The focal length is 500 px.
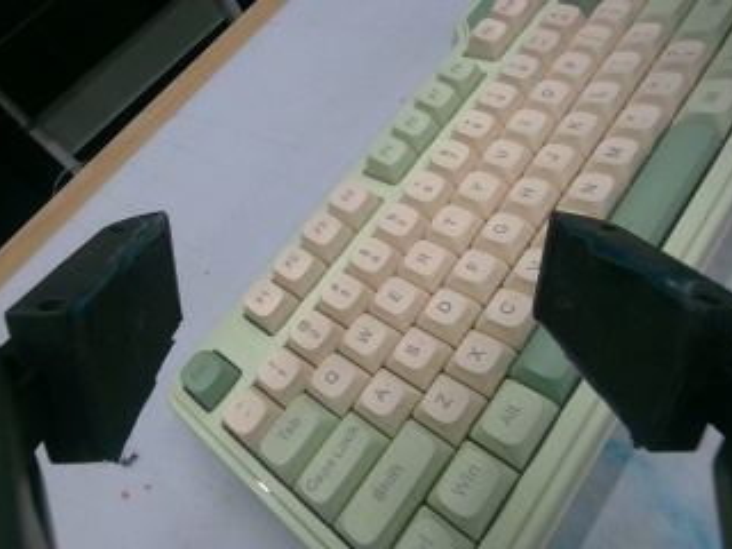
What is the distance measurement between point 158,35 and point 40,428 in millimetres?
1778

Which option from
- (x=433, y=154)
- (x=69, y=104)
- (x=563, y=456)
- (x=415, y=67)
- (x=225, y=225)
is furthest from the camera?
(x=69, y=104)

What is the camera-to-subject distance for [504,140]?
0.21 metres

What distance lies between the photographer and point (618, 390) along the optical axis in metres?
0.09

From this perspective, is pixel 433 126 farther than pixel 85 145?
No

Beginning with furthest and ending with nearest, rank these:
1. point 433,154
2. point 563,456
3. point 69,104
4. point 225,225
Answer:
point 69,104
point 225,225
point 433,154
point 563,456

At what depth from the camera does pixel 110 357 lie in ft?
0.24

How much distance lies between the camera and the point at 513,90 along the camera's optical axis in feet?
0.73

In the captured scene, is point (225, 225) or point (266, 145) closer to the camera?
point (225, 225)

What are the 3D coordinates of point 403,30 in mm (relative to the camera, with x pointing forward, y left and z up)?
(347, -26, 170)

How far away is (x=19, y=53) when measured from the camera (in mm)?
1283

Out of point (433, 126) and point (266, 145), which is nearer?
point (433, 126)

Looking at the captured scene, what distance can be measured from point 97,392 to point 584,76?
22.4 centimetres

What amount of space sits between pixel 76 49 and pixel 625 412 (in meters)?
1.72

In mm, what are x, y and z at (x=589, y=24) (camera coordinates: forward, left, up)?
(234, -102, 115)

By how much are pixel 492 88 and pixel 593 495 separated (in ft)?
0.55

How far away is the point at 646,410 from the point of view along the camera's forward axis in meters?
0.08

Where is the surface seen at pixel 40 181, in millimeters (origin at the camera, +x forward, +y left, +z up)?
(1457, 1011, 287)

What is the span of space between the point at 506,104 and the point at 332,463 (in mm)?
164

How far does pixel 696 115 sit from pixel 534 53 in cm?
7.5

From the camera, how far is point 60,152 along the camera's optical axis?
4.695 feet

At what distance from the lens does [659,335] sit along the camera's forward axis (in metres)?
0.08

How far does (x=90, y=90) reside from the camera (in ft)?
4.76
